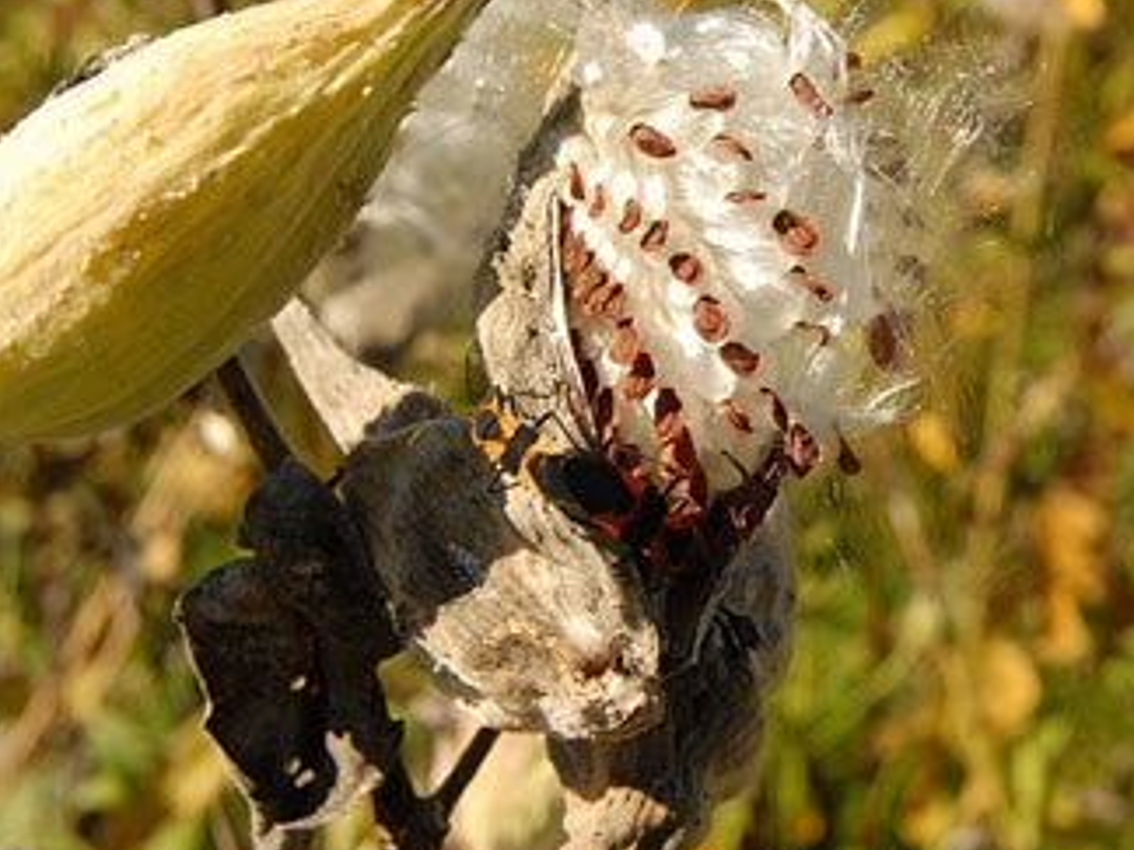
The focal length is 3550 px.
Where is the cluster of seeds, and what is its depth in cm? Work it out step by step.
Position in the image: (729, 250)
Edges: (715, 12), (750, 522)
Apparent size = sqrt((750 - 715)**2 + (522 - 12)**2) = 511 px
Real size ~ 4.9 cm
Depth = focal length * real size / apparent size = 3550 * 4.9 / 511 = 34.0 cm
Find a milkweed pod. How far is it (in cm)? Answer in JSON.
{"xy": [183, 194], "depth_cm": 33.8}
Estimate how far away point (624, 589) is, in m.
0.337
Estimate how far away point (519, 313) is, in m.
0.345
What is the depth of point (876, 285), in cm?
34.8
